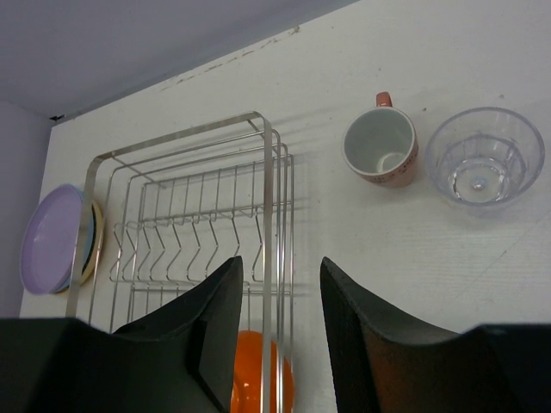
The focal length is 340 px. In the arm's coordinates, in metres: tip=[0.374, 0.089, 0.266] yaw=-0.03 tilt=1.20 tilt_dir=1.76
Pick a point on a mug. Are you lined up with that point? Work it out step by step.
Mug: pixel (380, 148)
Going straight down, the gripper lands at: (396, 282)
Offset right in the picture ≈ 0.002 m
Offset up in the picture ≈ 0.143 m
Picture right, in the arm's axes = (cos(yaw), sin(yaw)) = (cos(-0.03), sin(-0.03)) = (1.000, -0.030)
Picture up, in the arm's axes = (-sin(yaw), cos(yaw)) = (0.030, 1.000)
Move = offset right * picture right + offset up * picture up = 0.002 * (1.000, -0.030) + 0.143 * (0.030, 1.000) = (0.006, 0.143) m
Goal = tip + move = (0.374, 0.089) + (0.006, 0.143) = (0.380, 0.232) m
Distance to move = sqrt(0.006^2 + 0.143^2) = 0.143 m
Lined up (within 0.02 m)? 0.143 >= 0.02, so no
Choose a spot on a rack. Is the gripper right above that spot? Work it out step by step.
Rack: pixel (207, 215)
Going straight down, the gripper lands at: (396, 282)
Offset right in the picture ≈ -0.265 m
Offset up in the picture ≈ 0.106 m
Picture right, in the arm's axes = (cos(yaw), sin(yaw)) = (cos(-0.03), sin(-0.03)) = (1.000, -0.030)
Picture up, in the arm's axes = (-sin(yaw), cos(yaw)) = (0.030, 1.000)
Move = offset right * picture right + offset up * picture up = -0.265 * (1.000, -0.030) + 0.106 * (0.030, 1.000) = (-0.262, 0.114) m
Goal = tip + move = (0.374, 0.089) + (-0.262, 0.114) = (0.112, 0.203) m
Distance to move = sqrt((-0.262)^2 + 0.114^2) = 0.286 m
Lined up (within 0.02 m)? 0.286 >= 0.02, so no
